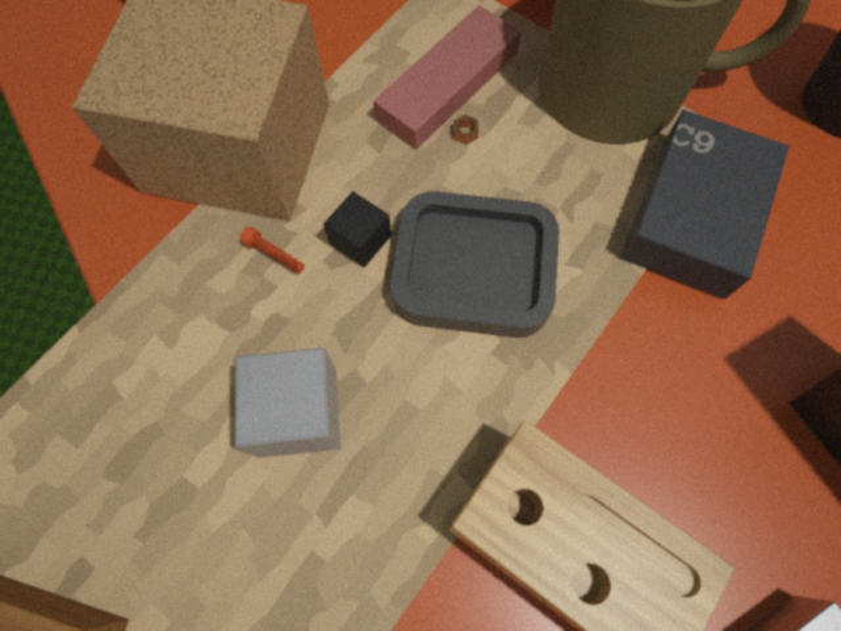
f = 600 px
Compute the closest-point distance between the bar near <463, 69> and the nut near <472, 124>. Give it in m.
0.006
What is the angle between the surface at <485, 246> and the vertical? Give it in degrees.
90
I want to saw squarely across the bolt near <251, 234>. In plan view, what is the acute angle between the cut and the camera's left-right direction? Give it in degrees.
55
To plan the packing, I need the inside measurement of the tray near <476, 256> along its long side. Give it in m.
0.061
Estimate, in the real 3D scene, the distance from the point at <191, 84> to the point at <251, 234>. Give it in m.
0.071
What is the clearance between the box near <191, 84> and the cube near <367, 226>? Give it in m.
0.024
